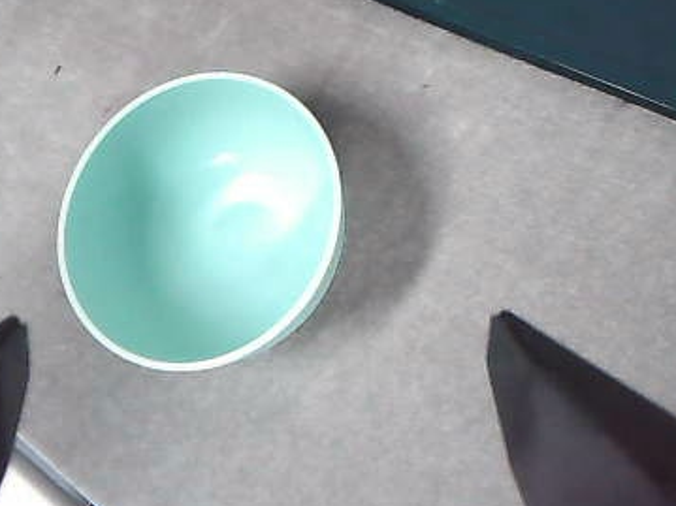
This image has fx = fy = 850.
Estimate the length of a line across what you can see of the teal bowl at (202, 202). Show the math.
Actual size ≈ 12.0 cm
Edge pixels: (200, 76), (200, 369)
Size in the image = 369 − 76 = 293 px
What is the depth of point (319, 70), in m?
0.398
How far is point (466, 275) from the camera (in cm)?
33.9
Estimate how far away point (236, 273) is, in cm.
36.9
